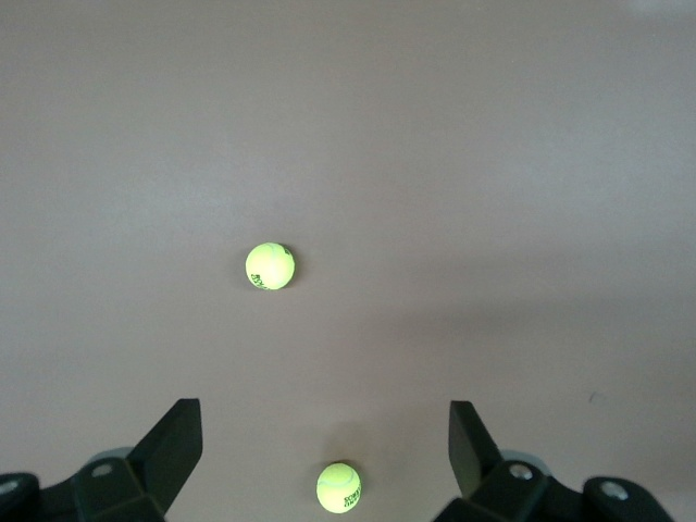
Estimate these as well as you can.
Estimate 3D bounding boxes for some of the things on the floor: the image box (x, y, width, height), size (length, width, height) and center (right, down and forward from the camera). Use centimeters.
yellow tennis ball: [246, 243, 49, 47], [6.4, 6.3, 6.1], [-10.9, 0.5, 61.2] cm

